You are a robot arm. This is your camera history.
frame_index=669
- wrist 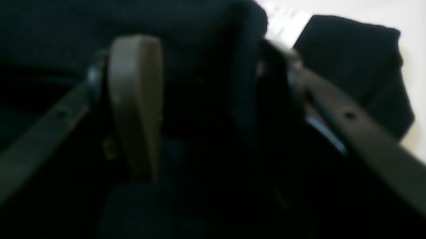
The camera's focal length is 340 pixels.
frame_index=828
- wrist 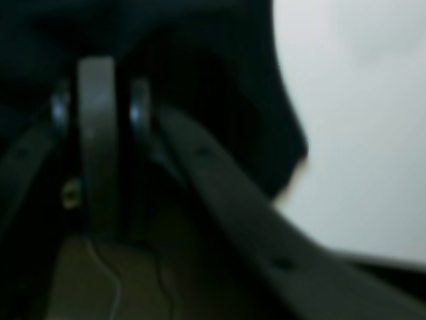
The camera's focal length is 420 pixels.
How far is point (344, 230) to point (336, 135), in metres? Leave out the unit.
0.048
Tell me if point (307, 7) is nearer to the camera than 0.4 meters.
yes
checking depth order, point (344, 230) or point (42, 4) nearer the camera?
point (42, 4)
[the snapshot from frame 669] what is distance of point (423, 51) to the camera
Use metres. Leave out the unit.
0.168
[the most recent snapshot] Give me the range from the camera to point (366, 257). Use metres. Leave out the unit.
0.238
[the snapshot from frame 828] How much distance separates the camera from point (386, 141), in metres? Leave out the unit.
0.228
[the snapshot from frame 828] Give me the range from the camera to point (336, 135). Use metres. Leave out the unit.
0.215
